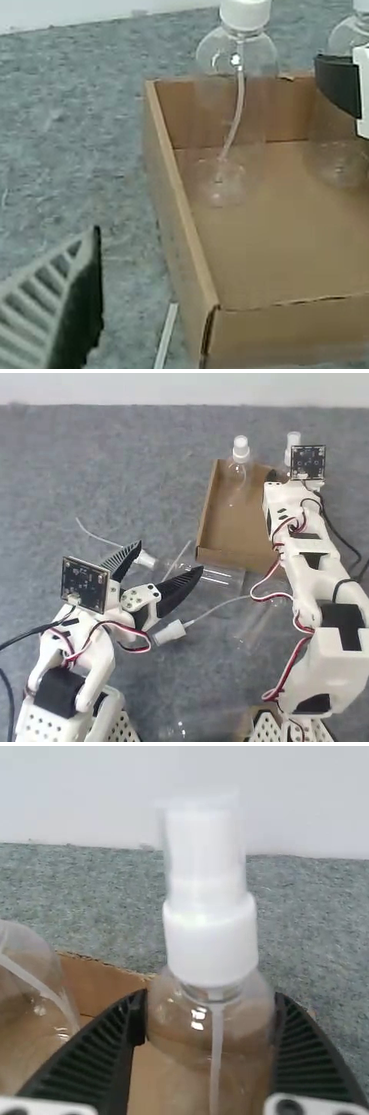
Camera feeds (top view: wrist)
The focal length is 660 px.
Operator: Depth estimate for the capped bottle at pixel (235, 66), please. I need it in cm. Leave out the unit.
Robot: 34.3
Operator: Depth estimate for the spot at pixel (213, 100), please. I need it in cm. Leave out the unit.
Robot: 36.8
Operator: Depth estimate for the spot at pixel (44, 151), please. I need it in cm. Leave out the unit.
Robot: 42.1
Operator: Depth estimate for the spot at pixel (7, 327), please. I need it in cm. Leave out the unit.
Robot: 9.7
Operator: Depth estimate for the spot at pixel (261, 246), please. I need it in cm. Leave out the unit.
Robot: 37.8
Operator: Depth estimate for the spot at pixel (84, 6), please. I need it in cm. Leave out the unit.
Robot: 55.7
